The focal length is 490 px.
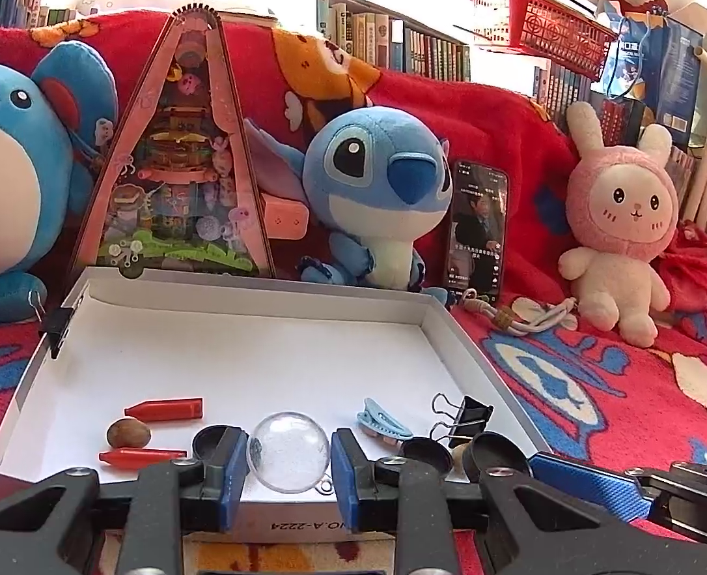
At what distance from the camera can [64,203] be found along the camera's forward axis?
0.31 metres

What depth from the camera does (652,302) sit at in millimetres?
570

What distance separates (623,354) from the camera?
1.642 feet

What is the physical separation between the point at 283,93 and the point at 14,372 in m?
0.34

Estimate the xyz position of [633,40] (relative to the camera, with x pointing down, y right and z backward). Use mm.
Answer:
(-406, 470, -625)

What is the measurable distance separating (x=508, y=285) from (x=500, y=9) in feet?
1.22

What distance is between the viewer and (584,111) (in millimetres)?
591

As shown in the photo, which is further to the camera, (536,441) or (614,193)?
(614,193)

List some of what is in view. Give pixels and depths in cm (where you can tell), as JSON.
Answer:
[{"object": "clear plastic ball", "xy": [290, 453]}, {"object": "light blue hair clip", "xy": [385, 422], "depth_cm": 28.9}, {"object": "black binder clip", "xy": [465, 418], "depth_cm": 28.9}, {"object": "white box", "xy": [228, 341], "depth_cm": 34.7}, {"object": "brown nut", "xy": [127, 432], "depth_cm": 21.9}, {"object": "red cartoon blanket", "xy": [622, 422], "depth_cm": 37.5}]

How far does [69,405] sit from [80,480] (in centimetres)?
19.4

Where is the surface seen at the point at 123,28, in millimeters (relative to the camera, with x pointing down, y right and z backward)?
(-240, -198, -358)

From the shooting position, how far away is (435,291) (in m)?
0.47

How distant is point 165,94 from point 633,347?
58.0 centimetres

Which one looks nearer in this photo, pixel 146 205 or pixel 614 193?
pixel 146 205

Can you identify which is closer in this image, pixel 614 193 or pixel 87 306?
pixel 87 306

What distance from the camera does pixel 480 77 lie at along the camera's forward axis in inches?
23.20

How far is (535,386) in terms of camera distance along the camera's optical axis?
1.288ft

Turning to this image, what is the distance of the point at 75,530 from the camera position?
66 millimetres
